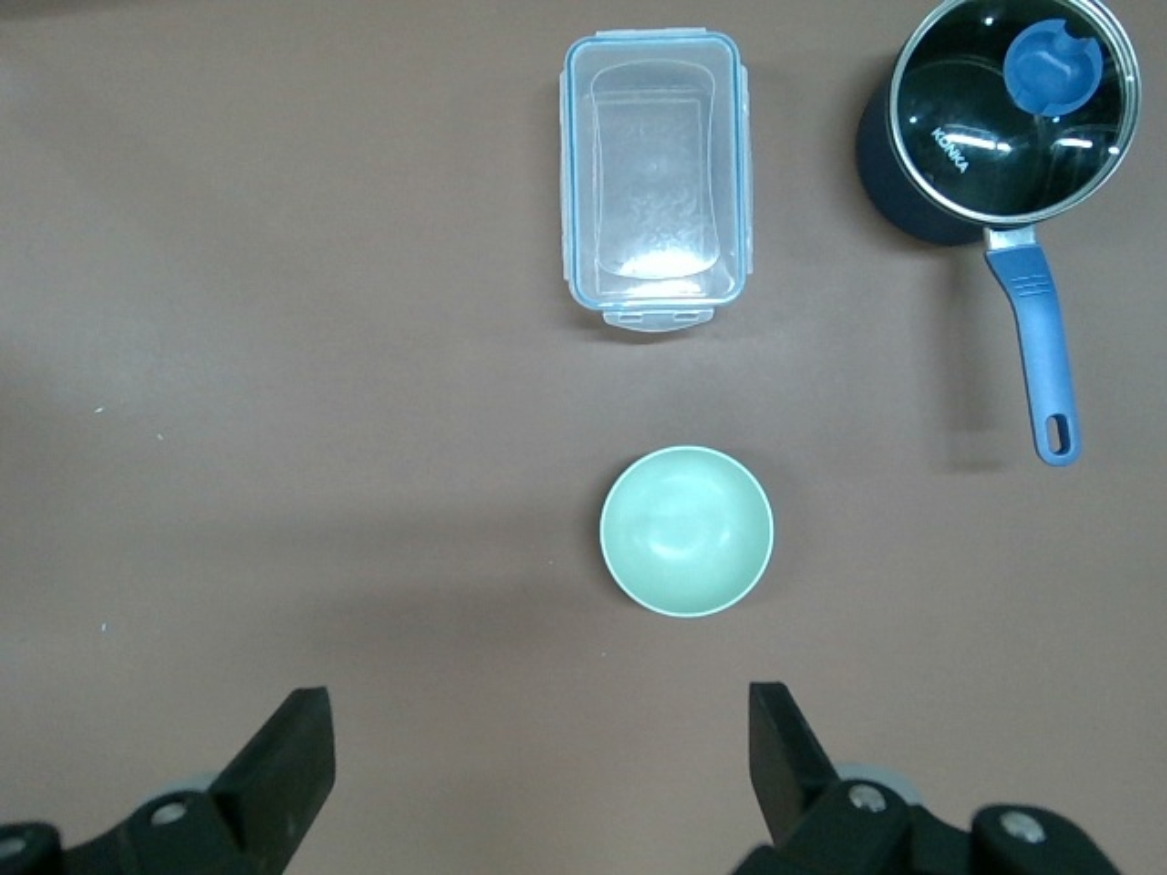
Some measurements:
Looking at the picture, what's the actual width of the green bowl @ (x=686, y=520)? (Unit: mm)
136 millimeters
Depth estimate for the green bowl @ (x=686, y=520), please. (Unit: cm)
58.4 centimeters
